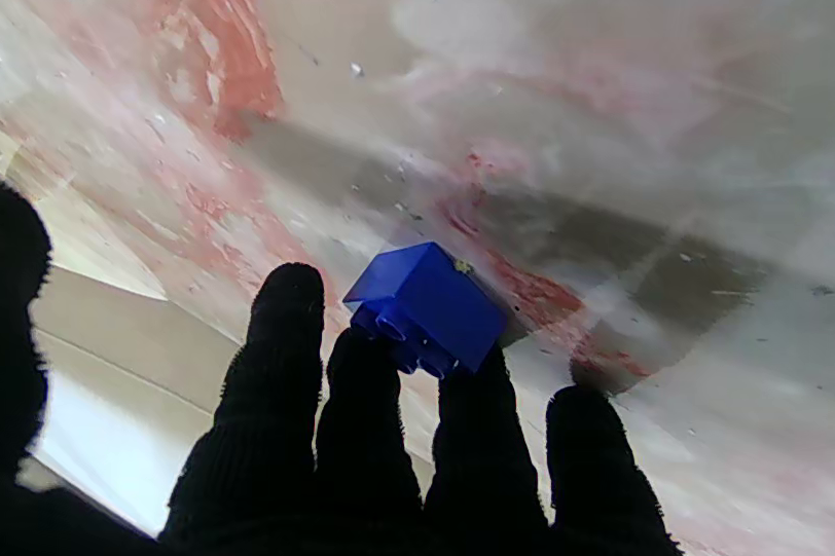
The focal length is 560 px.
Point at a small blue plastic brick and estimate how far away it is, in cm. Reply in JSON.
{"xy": [427, 307], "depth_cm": 13.7}
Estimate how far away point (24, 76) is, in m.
0.247
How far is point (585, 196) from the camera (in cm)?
10.6
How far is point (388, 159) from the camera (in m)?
0.134
